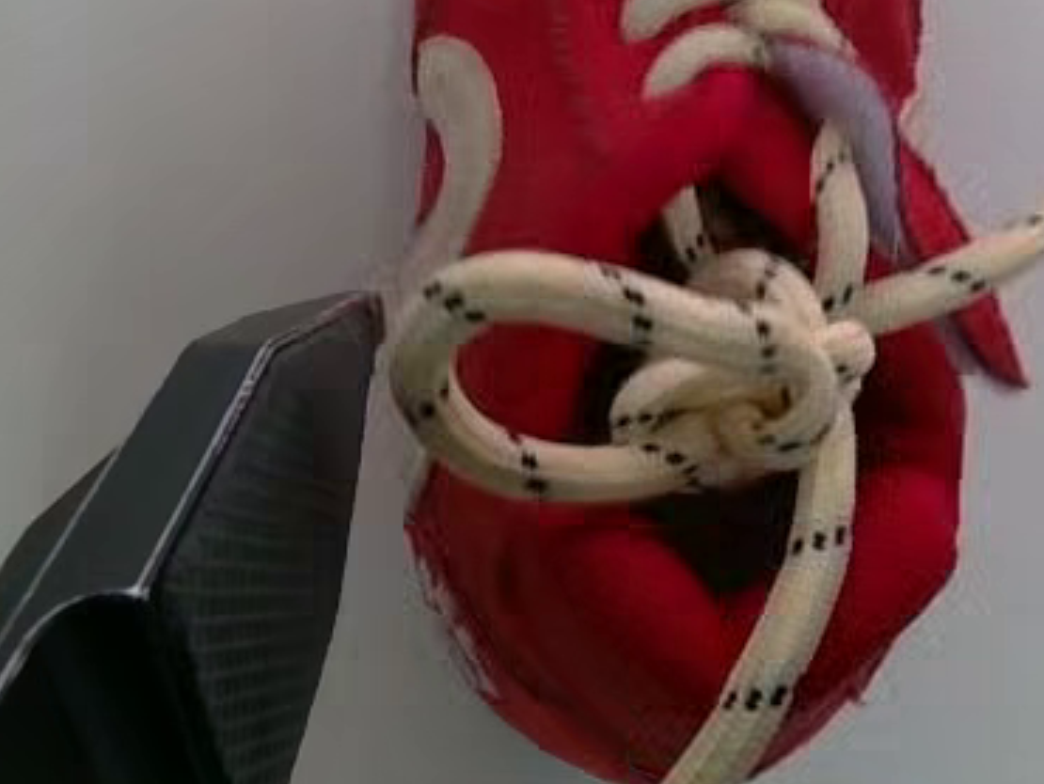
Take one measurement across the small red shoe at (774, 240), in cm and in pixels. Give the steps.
Physical span ≈ 6.4 cm
Edge pixels: (425, 218), (1033, 257)
Span in the image = √((1033 - 425)² + (257 - 218)²) = 609 px
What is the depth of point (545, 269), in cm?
7.8
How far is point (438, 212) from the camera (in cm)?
12.0
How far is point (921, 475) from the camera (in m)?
0.104
